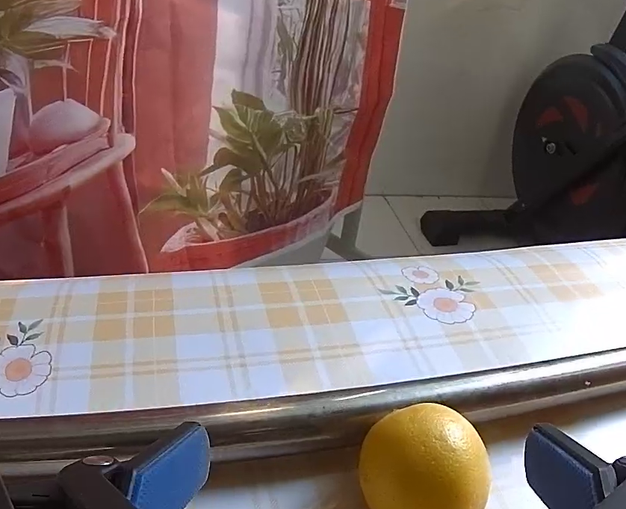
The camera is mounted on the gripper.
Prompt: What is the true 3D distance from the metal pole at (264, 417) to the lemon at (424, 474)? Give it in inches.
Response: 2.9 inches

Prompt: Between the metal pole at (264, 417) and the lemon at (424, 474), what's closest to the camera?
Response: The lemon

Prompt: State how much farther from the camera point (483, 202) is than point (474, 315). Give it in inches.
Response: 44.5 inches

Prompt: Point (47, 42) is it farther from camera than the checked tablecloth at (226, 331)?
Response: Yes

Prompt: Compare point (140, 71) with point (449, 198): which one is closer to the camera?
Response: Point (140, 71)

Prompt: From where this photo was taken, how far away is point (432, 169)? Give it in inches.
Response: 56.0 inches

